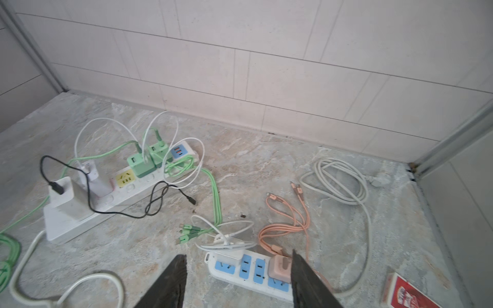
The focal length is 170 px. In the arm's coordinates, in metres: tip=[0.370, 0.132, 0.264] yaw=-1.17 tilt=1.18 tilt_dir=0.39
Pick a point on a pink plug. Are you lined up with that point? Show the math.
Pink plug: pixel (278, 267)
Going straight down, the gripper lands at: (230, 305)
Offset right in the image ≈ 0.069 m
Offset up in the image ≈ 0.036 m
Image right, in the arm's axes = (cos(yaw), sin(yaw)) = (cos(-1.17), sin(-1.17)) = (0.390, -0.921)
Image up, in the arm's axes = (-sin(yaw), cos(yaw)) = (0.921, 0.390)
Move = offset right × image right + offset up × image up = 0.069 × (0.390, -0.921) + 0.036 × (0.921, 0.390) = (0.060, -0.050) m
Target = tip + move = (0.370, 0.132) + (0.060, -0.050) = (0.430, 0.082) m
Length of the move = √(0.060² + (-0.050)²) = 0.078 m
Lined up (within 0.02 m)? 0.078 ≥ 0.02, so no
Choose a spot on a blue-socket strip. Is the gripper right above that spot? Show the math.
Blue-socket strip: pixel (253, 269)
Going straight down, the gripper lands at: (230, 305)
Offset right in the image ≈ 0.038 m
Offset up in the image ≈ 0.044 m
Image right, in the arm's axes = (cos(yaw), sin(yaw)) = (cos(-1.17), sin(-1.17)) = (0.390, -0.921)
Image up, in the arm's axes = (-sin(yaw), cos(yaw)) = (0.921, 0.390)
Move = offset right × image right + offset up × image up = 0.038 × (0.390, -0.921) + 0.044 × (0.921, 0.390) = (0.055, -0.018) m
Target = tip + move = (0.370, 0.132) + (0.055, -0.018) = (0.425, 0.114) m
Length of the move = √(0.055² + (-0.018)²) = 0.058 m
Lined up (within 0.02 m)? 0.058 ≥ 0.02, so no
